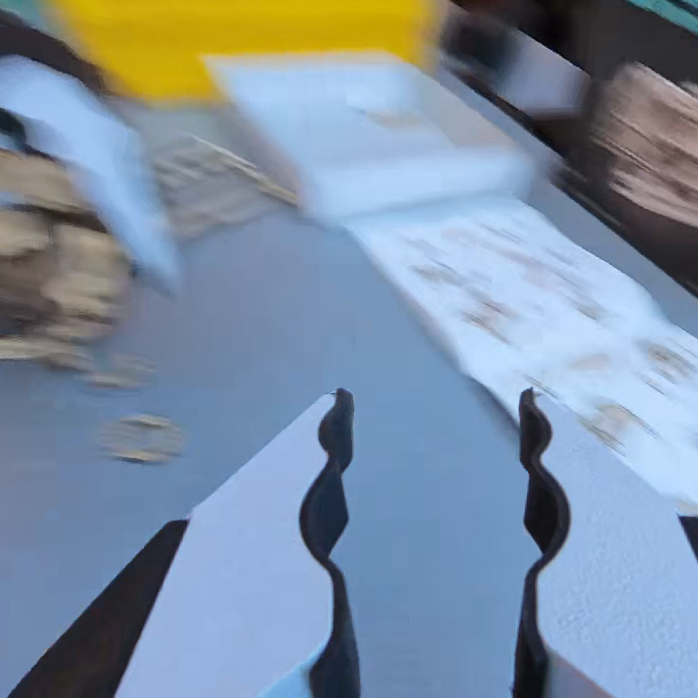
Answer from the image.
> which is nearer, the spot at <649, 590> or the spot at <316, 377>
The spot at <649, 590>.
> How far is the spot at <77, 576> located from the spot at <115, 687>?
17.6 cm.
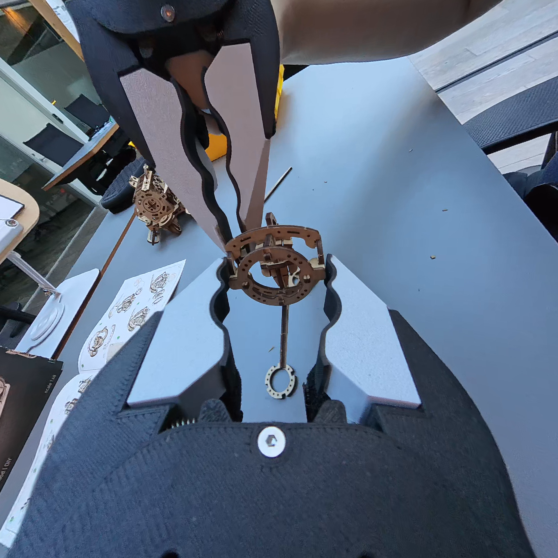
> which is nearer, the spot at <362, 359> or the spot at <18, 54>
The spot at <362, 359>.
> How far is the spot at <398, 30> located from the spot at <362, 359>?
31.0 cm.
